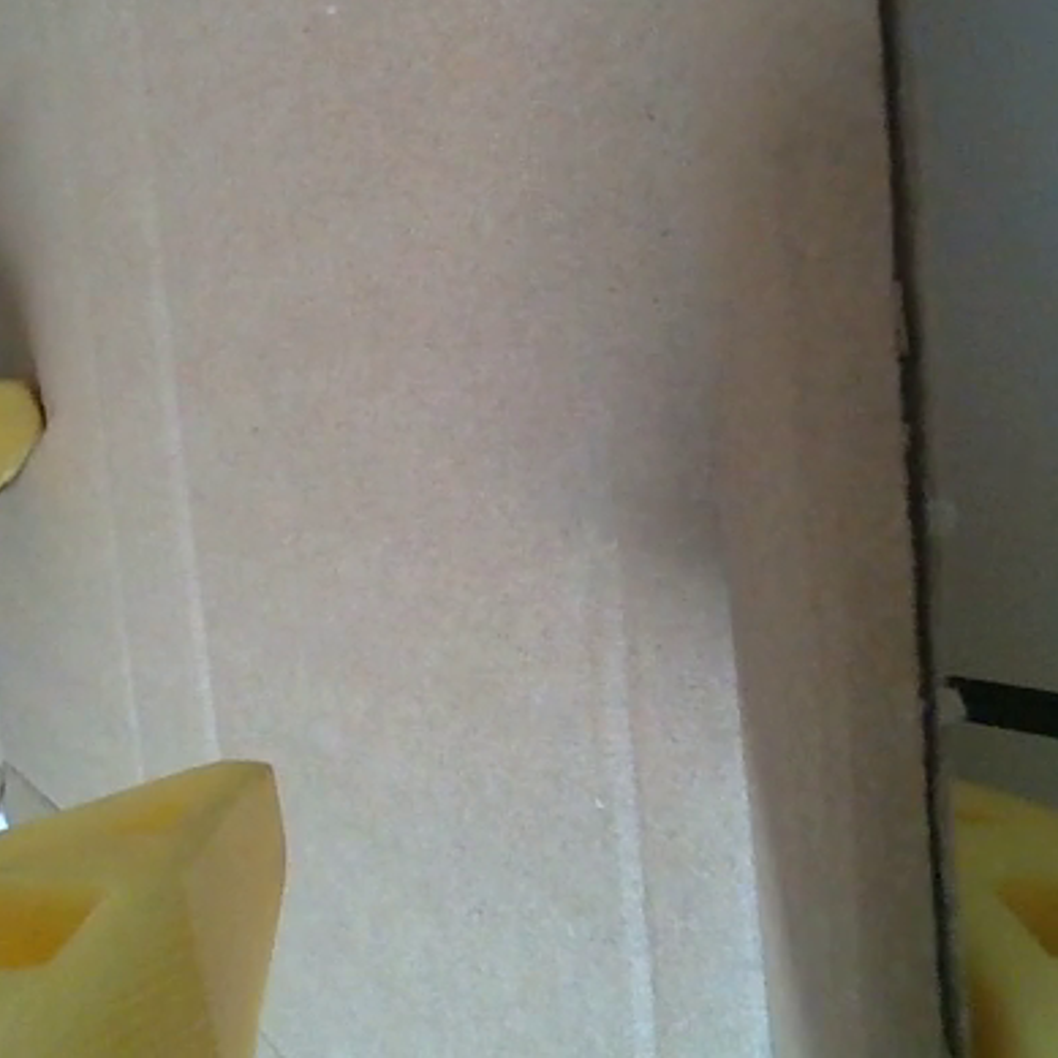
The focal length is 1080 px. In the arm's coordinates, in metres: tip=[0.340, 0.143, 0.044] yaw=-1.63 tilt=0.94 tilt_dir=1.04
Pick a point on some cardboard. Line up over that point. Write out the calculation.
Cardboard: at (390, 121)
Where the gripper would land: (718, 744)
Offset right in the picture: about -0.057 m
Offset up in the picture: about 0.070 m
Picture right, in the arm's axes = (cos(yaw), sin(yaw)) = (cos(-1.63), sin(-1.63)) = (-0.059, -0.998)
Picture up, in the arm's axes = (-sin(yaw), cos(yaw)) = (0.998, -0.059)
Move = offset right * picture right + offset up * picture up = -0.057 * (-0.059, -0.998) + 0.070 * (0.998, -0.059) = (0.073, 0.053) m
Target = tip + move = (0.340, 0.143) + (0.073, 0.053) = (0.413, 0.196) m
Distance to move = sqrt(0.073^2 + 0.053^2) = 0.090 m
Lined up already (within 0.02 m)? 0.090 >= 0.02, so no
